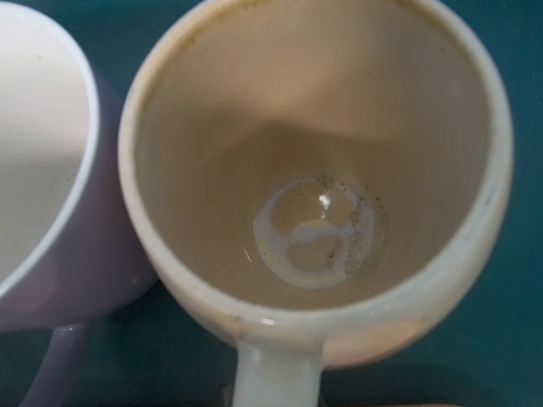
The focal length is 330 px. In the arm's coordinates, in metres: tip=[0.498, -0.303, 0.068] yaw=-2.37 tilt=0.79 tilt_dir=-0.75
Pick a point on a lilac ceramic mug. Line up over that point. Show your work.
Lilac ceramic mug: at (96, 235)
Going straight down, the gripper lands at: (261, 387)
Offset right in the picture: about -0.043 m
Offset up in the picture: about 0.038 m
Picture right, in the arm's axes = (cos(yaw), sin(yaw)) = (cos(-2.37), sin(-2.37)) = (-0.717, -0.697)
Picture up, in the arm's axes = (-sin(yaw), cos(yaw)) = (0.697, -0.717)
Move = offset right * picture right + offset up * picture up = -0.043 * (-0.717, -0.697) + 0.038 * (0.697, -0.717) = (0.057, 0.003) m
New position = tip + move = (0.498, -0.303) + (0.057, 0.003) = (0.555, -0.300) m
Length of the move = sqrt(0.057^2 + 0.003^2) = 0.057 m
Lined up before the move (within 0.02 m)? 0.057 >= 0.02, so no
